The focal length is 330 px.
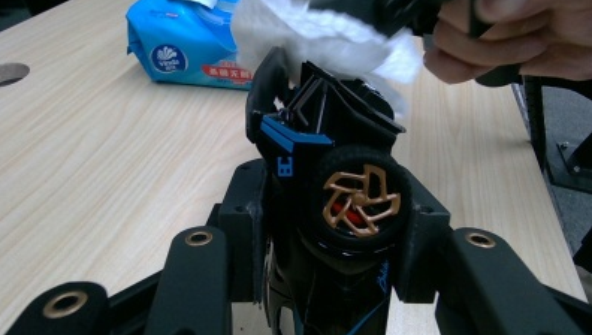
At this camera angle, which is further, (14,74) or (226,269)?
(14,74)

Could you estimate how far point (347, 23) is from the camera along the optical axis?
0.323 feet

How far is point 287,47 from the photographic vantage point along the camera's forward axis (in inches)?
3.25

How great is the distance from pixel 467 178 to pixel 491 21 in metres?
0.158

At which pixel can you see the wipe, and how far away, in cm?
(310, 29), 9.6 cm

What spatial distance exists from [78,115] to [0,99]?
0.084m

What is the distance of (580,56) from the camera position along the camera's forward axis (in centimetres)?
17.1

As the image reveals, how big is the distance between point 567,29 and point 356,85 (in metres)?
0.143

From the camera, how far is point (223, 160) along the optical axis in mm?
256

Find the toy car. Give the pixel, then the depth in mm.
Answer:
(332, 186), 75 mm

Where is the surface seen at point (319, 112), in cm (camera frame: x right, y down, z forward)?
(0.6, -1.3, 7.9)

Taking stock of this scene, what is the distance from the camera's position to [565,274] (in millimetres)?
205

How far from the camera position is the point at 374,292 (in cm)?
8.3

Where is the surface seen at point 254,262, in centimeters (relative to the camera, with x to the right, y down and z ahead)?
(-1.0, 2.2, 7.7)

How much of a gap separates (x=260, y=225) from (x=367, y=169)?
1.11 inches

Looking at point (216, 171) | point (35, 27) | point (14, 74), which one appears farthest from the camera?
point (35, 27)

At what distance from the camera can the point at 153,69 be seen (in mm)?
307

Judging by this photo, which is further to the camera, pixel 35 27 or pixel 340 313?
pixel 35 27

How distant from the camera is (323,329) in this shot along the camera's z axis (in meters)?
0.086
